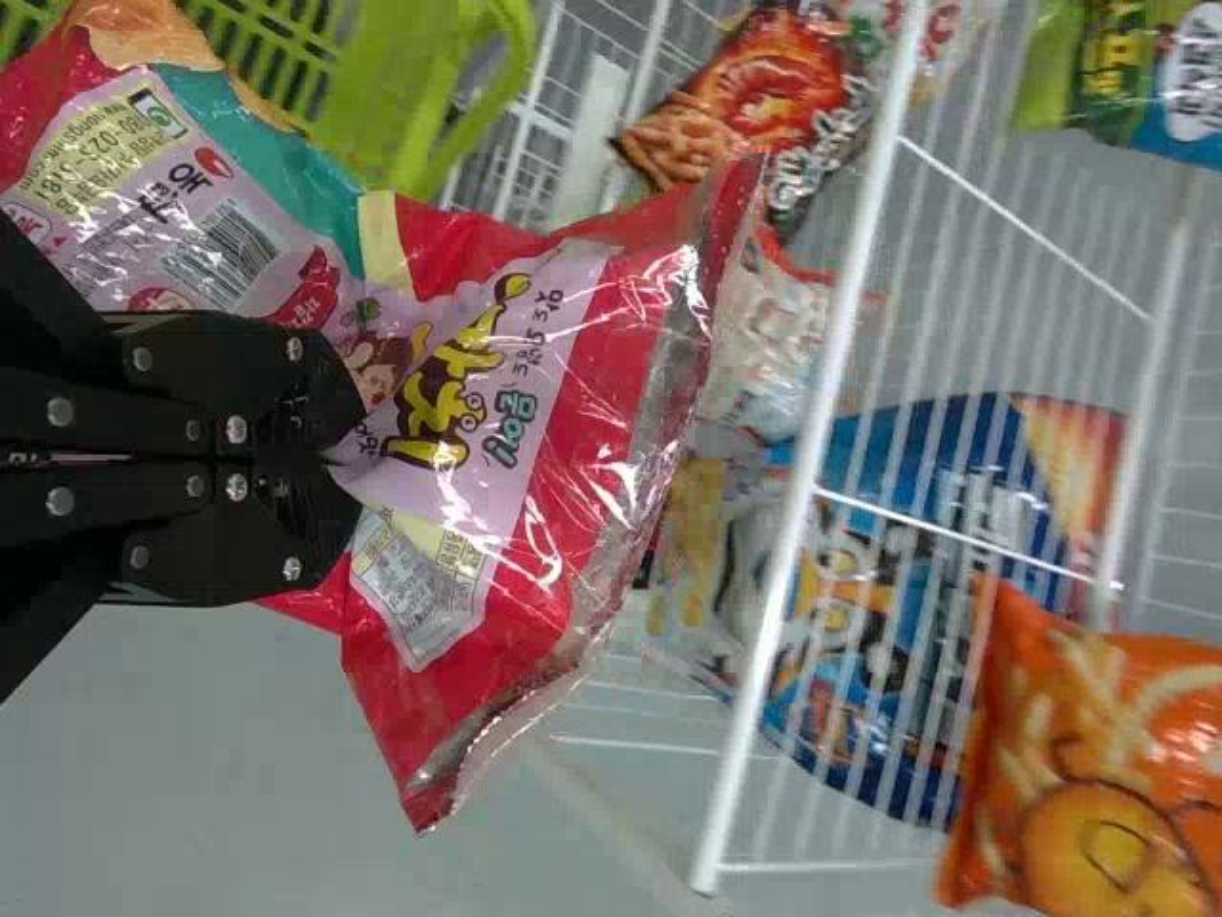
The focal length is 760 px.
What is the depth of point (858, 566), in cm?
48.2
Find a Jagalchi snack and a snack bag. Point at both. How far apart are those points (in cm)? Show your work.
Jagalchi snack: pixel (783, 90), depth ~ 55.4 cm
Snack bag: pixel (1093, 768), depth ~ 33.7 cm
Difference in the image plane ~ 42.3 cm
Depth difference = 55.4 - 33.7 = 21.7 cm
Distance = sqrt(difference in the image plane**2 + depth difference**2) = sqrt(42.3**2 + 21.7**2) = 47.5 cm
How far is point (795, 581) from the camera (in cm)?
49.9
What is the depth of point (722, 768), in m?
0.314
